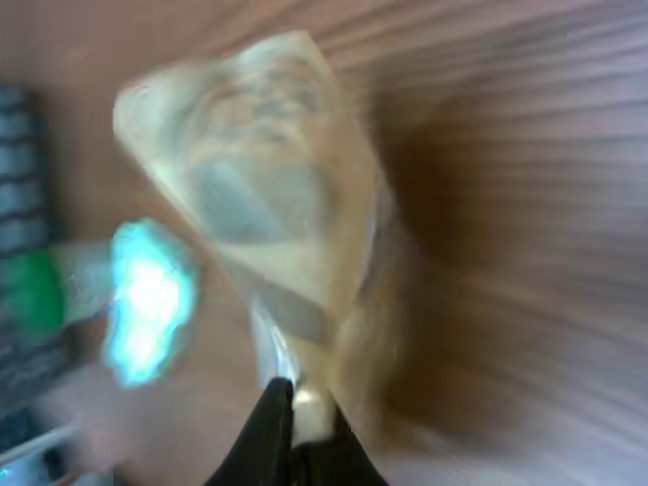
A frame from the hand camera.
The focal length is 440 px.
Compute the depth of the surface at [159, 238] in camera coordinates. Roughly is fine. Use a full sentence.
From the viewpoint of this photo, the surface at [159, 238] is 0.34 meters away.
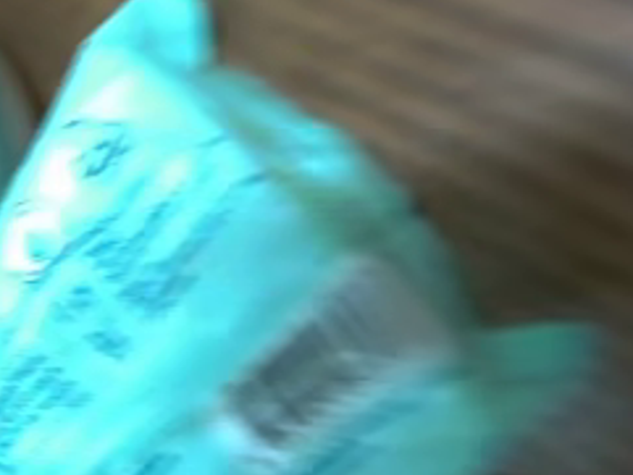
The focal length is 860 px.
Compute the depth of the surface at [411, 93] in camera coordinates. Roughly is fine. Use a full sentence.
From the viewpoint of this photo, the surface at [411, 93] is 0.13 meters away.
